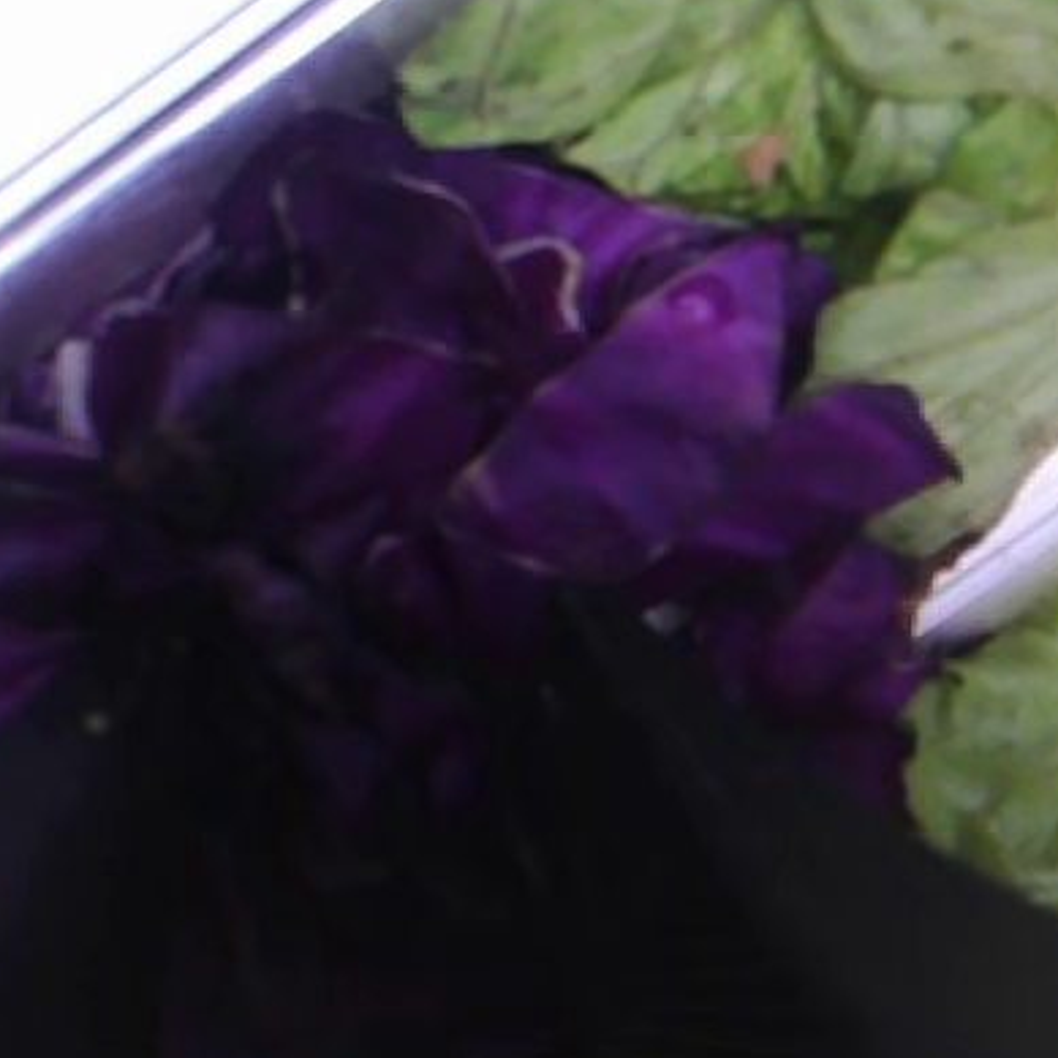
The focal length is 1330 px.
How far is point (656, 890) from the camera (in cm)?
8.6
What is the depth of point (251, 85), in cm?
11.1
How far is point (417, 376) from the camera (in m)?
0.118
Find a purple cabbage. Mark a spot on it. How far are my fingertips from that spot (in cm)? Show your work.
Where the fingertips would meet: at (373, 684), depth ≈ 12.1 cm
Purple cabbage: at (441, 387), depth ≈ 11.9 cm
Forward = object depth - fingertip depth = 11.9 - 12.1 = -0.2 cm
Right of the fingertips ≈ 0.6 cm
Down from the fingertips ≈ -2.7 cm
Total distance = √(forward² + right² + down²) = √((-0.2)² + 0.6² + (-2.7)²) = 2.8 cm
